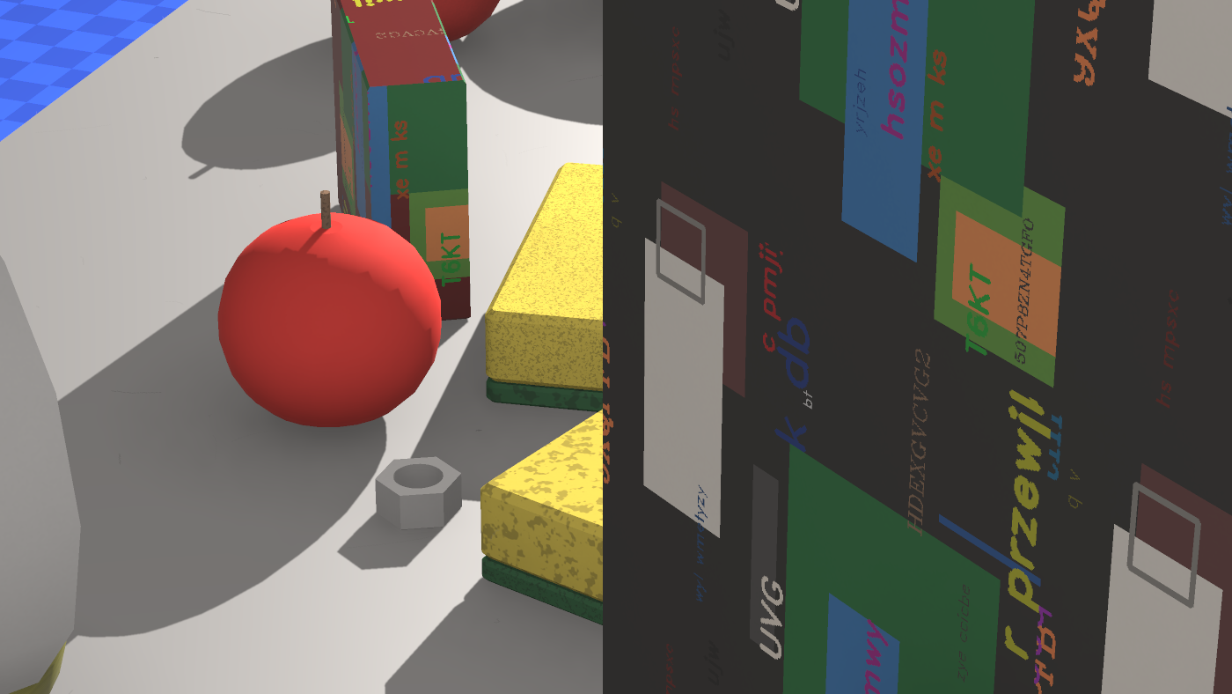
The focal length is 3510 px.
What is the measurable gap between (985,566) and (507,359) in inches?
14.54

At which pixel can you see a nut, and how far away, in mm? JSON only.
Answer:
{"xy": [418, 493], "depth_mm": 895}

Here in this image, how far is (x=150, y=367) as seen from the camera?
3.212 feet

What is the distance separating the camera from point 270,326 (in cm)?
91.7

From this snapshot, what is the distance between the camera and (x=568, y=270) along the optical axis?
0.971 meters

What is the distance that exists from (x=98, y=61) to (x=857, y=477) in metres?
2.700

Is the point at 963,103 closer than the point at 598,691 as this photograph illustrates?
Yes

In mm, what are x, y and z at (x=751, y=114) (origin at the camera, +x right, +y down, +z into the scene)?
(24, -41, 620)

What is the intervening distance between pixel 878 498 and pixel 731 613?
0.202ft

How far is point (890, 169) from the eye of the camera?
59.0 centimetres

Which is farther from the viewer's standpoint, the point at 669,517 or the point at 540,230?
the point at 540,230

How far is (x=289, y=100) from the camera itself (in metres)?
1.147

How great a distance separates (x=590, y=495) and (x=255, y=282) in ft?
0.395

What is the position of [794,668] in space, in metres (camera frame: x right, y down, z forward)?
(0.033, 0.060, 0.656)

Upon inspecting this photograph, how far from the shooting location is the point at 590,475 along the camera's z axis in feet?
2.851

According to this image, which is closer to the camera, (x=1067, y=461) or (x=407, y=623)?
(x=1067, y=461)

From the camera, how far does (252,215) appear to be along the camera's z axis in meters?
1.068

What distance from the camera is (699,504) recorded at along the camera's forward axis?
2.194ft
